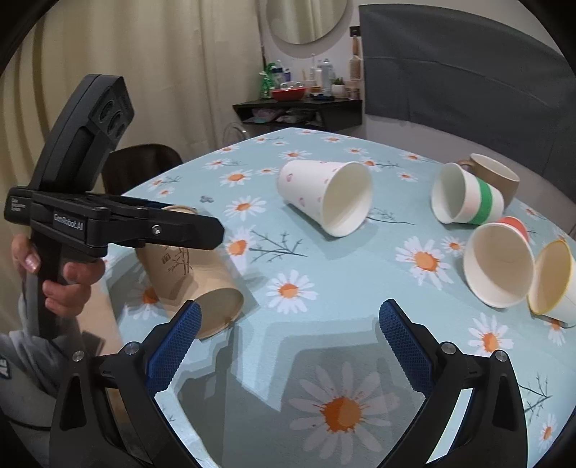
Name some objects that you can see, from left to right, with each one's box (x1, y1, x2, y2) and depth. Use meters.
1. black chair: [102, 144, 183, 195]; 0.540 m
2. green bottle: [260, 63, 275, 99]; 1.071 m
3. red bowl: [272, 87, 306, 102]; 0.881 m
4. white paper cup: [278, 160, 373, 237]; 0.212 m
5. white paper cup: [431, 163, 504, 224]; 0.219 m

